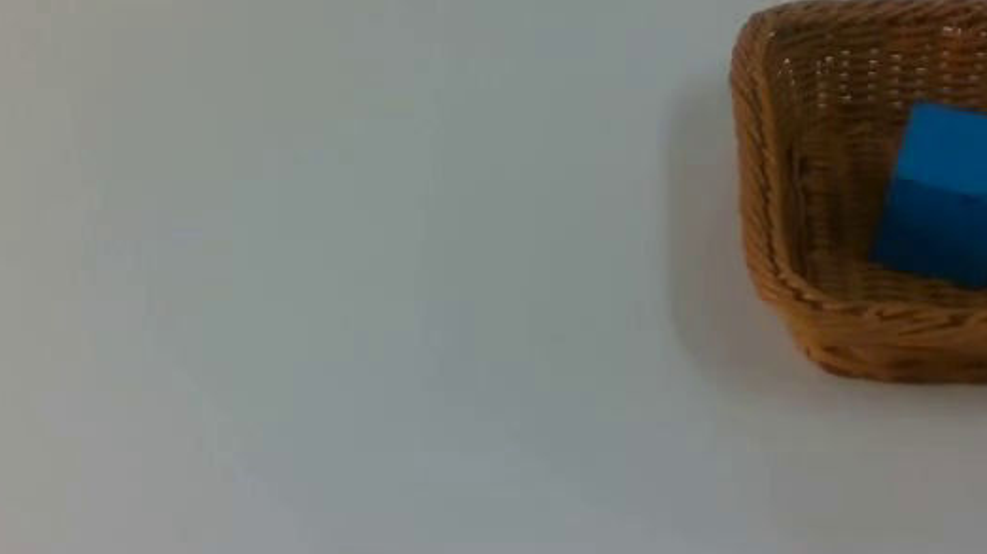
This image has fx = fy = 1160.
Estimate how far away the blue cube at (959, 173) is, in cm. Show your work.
Real span ≈ 6.9 cm
Edges: (935, 278), (974, 113)
Span in the image = √((974 − 935)² + (278 − 113)²) = 170 px
Distance from the camera = focal length × real span / span in the image = 1160 × 6.9 / 170 = 47.1 cm
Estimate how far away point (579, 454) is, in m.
0.463
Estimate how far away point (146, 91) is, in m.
0.634
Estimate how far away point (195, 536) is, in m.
0.453
